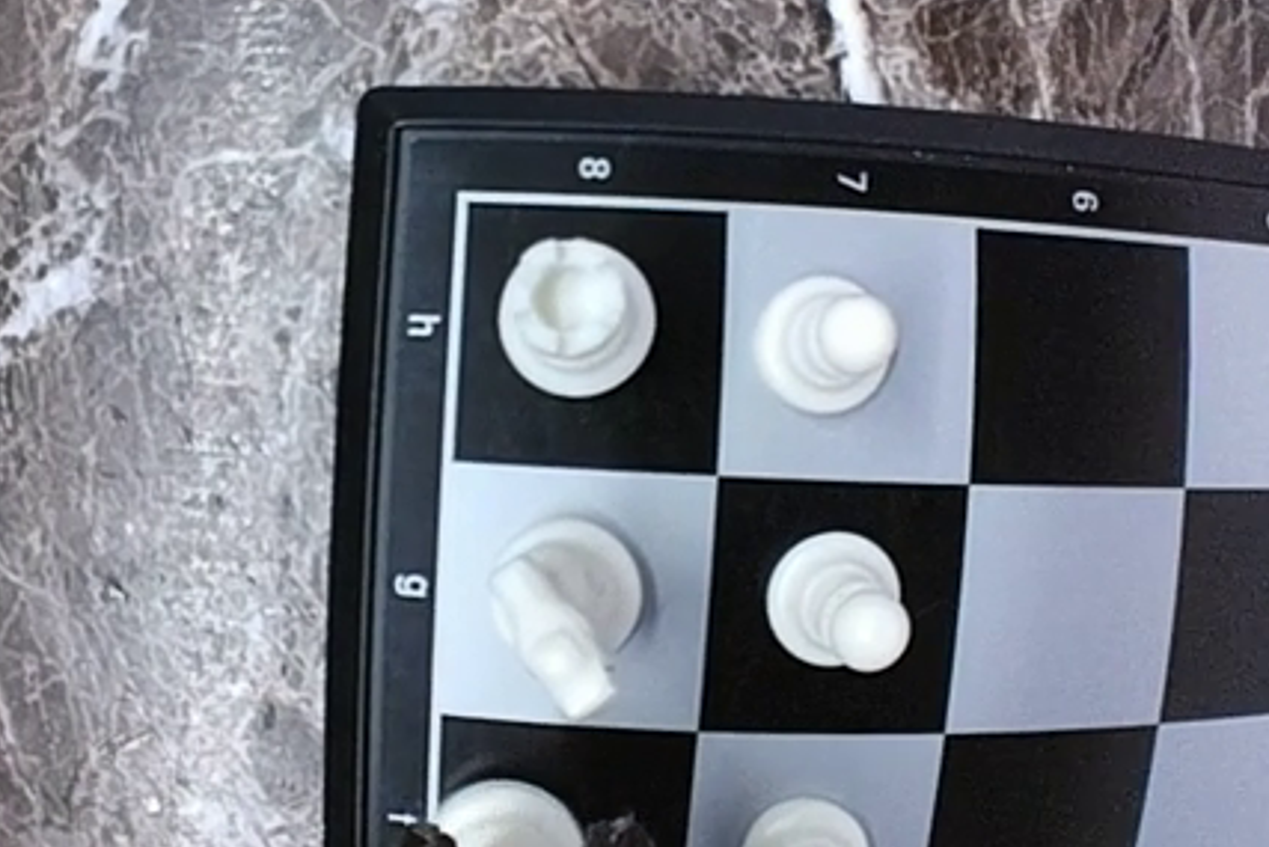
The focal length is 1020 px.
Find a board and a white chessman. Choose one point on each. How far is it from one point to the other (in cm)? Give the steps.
Board: pixel (1169, 777), depth ≈ 10.9 cm
White chessman: pixel (824, 334), depth ≈ 11.1 cm
Gap across the image ≈ 7.9 cm
Depth gap = 11.1 - 10.9 = 0.2 cm
Straight-line distance = sqrt(gap across the image^2 + depth gap^2) = sqrt(7.9^2 + 0.2^2) = 7.9 cm
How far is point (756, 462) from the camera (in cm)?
11.8
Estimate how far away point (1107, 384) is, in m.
0.114
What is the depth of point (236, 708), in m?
0.140
